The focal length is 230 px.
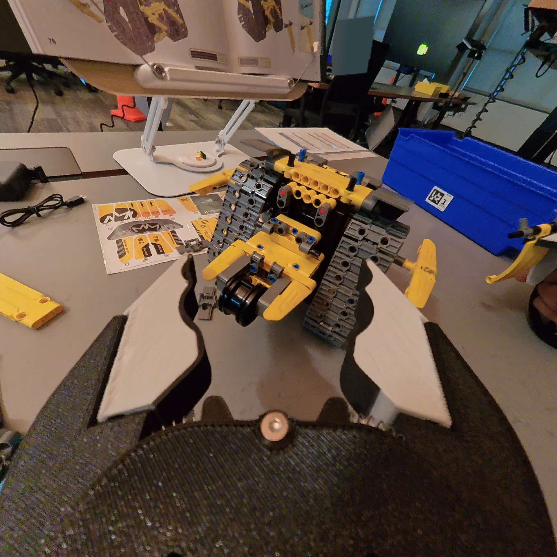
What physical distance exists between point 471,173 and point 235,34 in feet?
1.289

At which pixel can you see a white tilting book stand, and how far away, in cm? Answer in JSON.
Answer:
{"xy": [168, 168], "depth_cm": 38.0}

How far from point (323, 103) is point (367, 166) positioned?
160.7 centimetres

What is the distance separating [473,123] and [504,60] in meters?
3.243

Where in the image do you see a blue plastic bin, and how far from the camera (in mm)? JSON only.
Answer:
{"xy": [470, 193], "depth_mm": 389}

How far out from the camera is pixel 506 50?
4.527 m

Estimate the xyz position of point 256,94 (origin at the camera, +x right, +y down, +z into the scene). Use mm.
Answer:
(-30, -245, 311)

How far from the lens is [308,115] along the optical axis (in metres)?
1.957

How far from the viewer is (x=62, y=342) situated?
17.5 cm

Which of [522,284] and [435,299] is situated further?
[522,284]

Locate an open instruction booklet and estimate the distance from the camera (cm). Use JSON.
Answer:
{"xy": [180, 27], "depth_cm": 23.0}

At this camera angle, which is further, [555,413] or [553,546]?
[555,413]

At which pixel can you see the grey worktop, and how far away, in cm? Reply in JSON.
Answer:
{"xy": [271, 376], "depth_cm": 18.6}

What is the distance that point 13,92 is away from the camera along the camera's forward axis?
2.348 meters

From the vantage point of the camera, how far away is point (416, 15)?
4.412 meters

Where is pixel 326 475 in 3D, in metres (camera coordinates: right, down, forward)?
(0.009, 0.038, 0.045)

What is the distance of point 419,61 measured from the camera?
4.604 meters

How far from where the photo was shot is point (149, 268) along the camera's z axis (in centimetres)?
23.8

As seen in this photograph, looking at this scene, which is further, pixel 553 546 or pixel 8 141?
pixel 8 141

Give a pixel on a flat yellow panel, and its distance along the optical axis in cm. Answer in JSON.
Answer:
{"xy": [27, 301], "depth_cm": 18.2}

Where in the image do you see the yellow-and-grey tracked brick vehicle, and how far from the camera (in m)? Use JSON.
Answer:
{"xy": [301, 241], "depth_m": 0.161}

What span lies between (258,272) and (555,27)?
204.0cm

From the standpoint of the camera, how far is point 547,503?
0.162m
